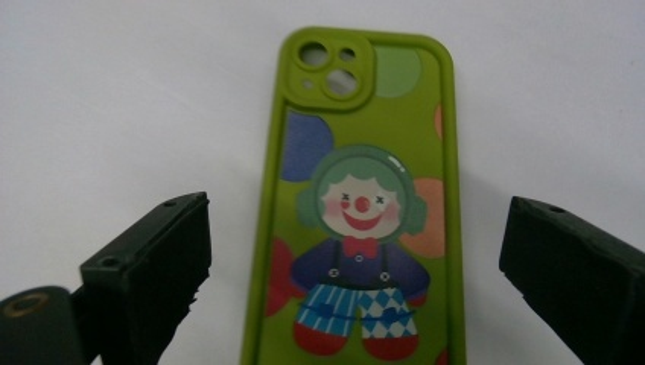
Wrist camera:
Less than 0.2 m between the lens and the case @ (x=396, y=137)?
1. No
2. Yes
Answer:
2
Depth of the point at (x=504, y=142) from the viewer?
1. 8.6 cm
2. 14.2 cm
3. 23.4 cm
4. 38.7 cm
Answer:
2
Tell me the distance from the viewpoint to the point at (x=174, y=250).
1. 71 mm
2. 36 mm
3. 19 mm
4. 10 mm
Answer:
1
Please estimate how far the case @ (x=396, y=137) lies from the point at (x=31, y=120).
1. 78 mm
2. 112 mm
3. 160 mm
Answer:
3
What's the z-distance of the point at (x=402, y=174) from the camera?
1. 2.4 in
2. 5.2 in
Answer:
2
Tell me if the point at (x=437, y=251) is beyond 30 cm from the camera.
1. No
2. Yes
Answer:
1
